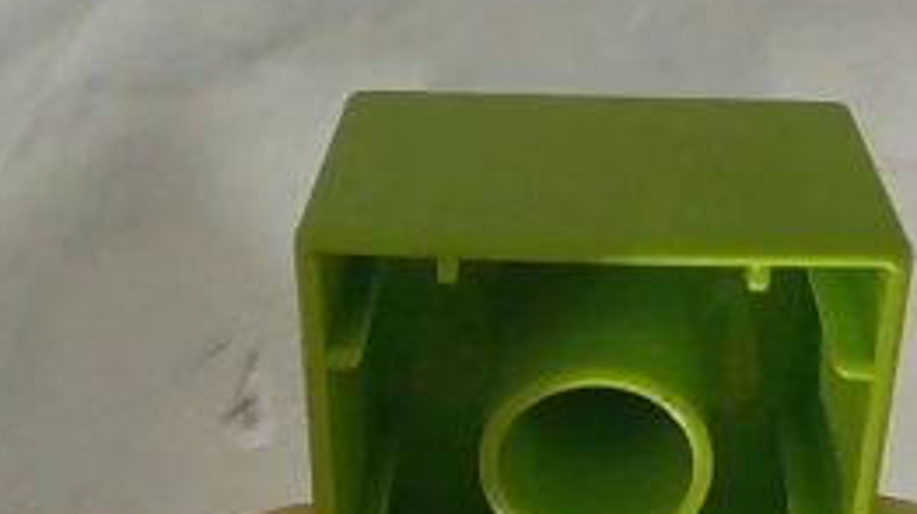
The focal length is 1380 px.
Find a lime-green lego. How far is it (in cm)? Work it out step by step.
Location: (600, 323)
Edge pixels: (316, 496), (873, 496)
Size in the image = 873 - 316 = 557 px
Physical size ≈ 3.0 cm
Depth = focal length · physical size / size in the image = 1380 · 3.0 / 557 = 7.4 cm
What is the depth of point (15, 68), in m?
0.13
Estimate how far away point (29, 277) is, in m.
0.14
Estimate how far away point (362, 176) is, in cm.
7.5
